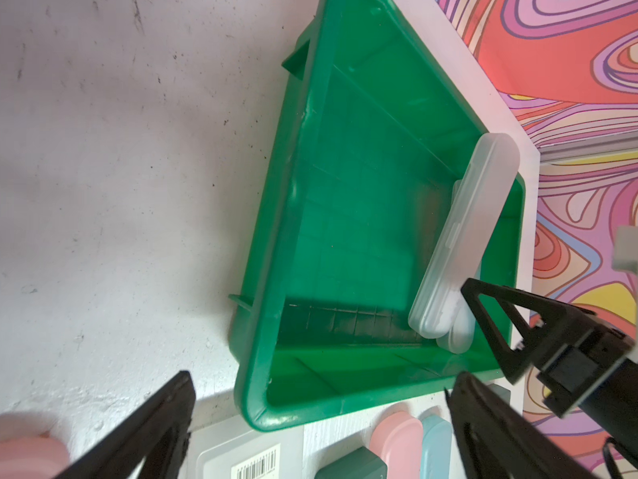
What distance is the point at (452, 106) from the camera at? Estimated at 0.236 meters.
What is the distance between the camera and the point at (365, 95)? 0.239 meters.
Between the point at (521, 169) and the point at (361, 216), which is nearer the lens? It's the point at (361, 216).
Can you tell how far the point at (607, 106) is from the camera? Estimated at 0.504 meters.
